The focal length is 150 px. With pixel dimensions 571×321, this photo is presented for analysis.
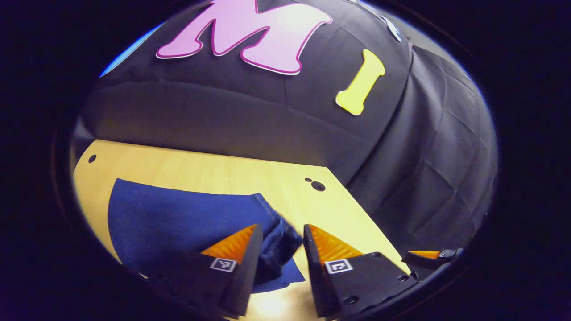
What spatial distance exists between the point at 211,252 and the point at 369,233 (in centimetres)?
42.4

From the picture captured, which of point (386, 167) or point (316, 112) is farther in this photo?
point (386, 167)

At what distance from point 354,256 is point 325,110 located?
0.403 meters

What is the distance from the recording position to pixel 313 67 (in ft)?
0.900

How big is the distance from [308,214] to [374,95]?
48.9cm

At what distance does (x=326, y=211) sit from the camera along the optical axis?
35.2cm

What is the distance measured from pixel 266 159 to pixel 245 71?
0.302 metres

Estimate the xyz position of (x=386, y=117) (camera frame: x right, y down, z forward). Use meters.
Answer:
(0.434, -0.221, 0.472)

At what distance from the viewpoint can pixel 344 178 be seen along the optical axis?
67.9 cm

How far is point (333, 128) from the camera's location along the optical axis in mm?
436

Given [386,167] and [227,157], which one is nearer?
[227,157]

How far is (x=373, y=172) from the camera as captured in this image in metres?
0.605

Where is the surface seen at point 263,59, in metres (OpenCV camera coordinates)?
(-0.047, -0.255, 0.231)

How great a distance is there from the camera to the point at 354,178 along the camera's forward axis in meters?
0.700

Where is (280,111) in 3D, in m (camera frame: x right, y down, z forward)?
(-0.011, -0.150, 0.347)

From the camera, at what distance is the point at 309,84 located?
308mm

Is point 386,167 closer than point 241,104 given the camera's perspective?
No

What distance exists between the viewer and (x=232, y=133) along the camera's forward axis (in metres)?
0.357

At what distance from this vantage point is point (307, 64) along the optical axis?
26.4 centimetres

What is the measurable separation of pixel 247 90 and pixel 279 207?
0.313 metres

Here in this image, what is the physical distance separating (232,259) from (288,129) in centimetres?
37.6
